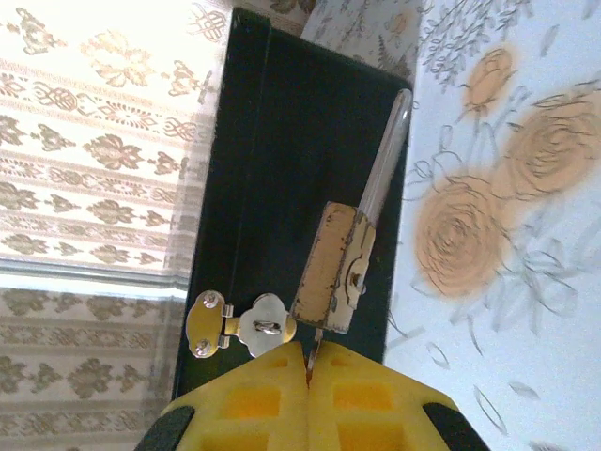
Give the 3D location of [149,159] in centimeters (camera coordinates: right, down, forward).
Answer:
(-20.6, -8.9, 49.1)

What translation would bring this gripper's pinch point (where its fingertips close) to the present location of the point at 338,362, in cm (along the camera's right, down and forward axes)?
(0.7, -0.6, -1.3)

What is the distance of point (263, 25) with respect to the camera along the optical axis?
5.39 inches

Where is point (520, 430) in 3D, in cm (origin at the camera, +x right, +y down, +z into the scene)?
(6.0, 5.7, 10.0)

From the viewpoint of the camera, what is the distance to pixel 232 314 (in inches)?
4.94

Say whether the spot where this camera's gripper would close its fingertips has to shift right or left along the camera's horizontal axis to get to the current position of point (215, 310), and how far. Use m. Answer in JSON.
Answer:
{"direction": "left", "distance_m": 0.030}

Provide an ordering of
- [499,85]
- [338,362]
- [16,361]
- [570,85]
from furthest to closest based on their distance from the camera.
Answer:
[16,361], [499,85], [570,85], [338,362]

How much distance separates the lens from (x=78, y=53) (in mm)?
363

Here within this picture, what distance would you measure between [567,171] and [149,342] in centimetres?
77.4

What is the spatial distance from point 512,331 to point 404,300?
5.0 cm

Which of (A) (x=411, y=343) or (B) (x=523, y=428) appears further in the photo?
(A) (x=411, y=343)

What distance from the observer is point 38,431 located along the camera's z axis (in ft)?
1.934

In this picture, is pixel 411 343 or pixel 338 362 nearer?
pixel 338 362

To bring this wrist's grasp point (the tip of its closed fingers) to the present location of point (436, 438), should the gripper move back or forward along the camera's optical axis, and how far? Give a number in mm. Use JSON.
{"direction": "back", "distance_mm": 38}

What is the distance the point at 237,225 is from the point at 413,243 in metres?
0.074

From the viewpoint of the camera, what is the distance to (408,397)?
0.216ft

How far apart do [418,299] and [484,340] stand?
33mm

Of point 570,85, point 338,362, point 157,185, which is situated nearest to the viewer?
point 338,362

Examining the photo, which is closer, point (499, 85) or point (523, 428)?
point (523, 428)

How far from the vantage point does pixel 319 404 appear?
0.065 meters

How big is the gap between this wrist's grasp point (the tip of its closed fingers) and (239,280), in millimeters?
45

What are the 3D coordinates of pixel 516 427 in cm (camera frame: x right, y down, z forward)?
(6.0, 5.6, 10.1)

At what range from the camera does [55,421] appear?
604 millimetres

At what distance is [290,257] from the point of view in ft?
0.455

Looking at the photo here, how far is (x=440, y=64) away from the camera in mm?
155

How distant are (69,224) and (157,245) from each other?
0.472 ft

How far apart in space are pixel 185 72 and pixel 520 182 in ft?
1.206
